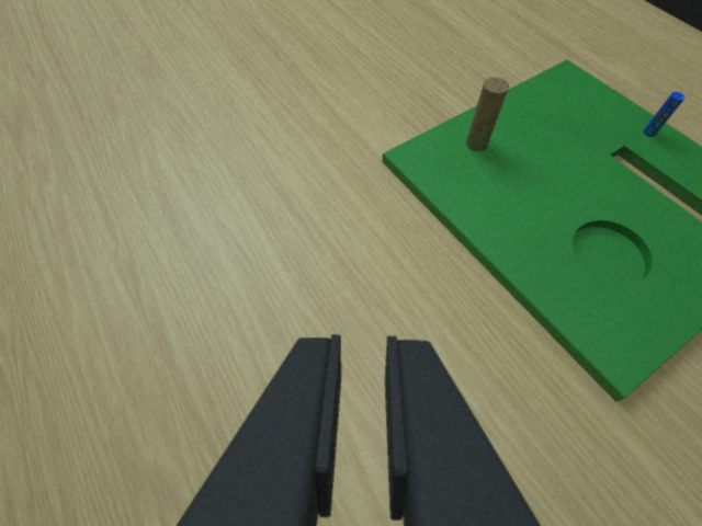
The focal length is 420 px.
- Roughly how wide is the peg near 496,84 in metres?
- 0.013 meters
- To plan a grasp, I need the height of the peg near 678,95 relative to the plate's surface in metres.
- 0.027 meters
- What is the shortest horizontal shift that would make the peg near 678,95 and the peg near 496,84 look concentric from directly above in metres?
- 0.110 meters
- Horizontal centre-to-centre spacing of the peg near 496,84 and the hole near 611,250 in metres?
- 0.098 meters
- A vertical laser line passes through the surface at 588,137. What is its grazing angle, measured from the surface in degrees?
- 90°
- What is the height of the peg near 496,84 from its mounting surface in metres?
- 0.042 meters
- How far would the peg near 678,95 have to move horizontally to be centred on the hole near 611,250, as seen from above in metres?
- 0.102 meters
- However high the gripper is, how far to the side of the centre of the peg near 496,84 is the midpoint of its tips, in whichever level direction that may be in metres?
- 0.187 meters
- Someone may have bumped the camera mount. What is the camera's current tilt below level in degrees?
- 59°
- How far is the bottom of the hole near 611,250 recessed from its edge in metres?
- 0.006 meters
